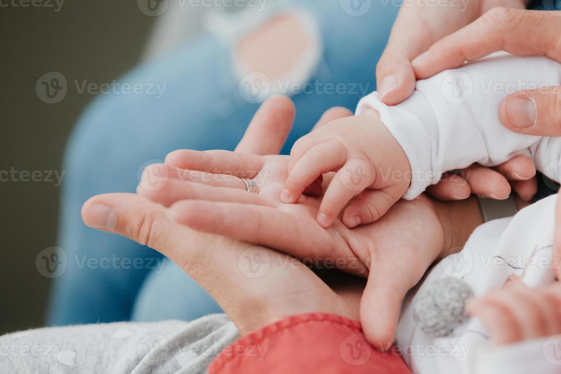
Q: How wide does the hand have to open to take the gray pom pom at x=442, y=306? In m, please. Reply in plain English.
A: To fit around the gray pom pom at x=442, y=306, the fingers should spread 0.033 metres.
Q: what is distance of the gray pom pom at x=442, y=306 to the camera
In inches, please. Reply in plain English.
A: In this image, the depth of the gray pom pom at x=442, y=306 is roughly 14.3 inches.
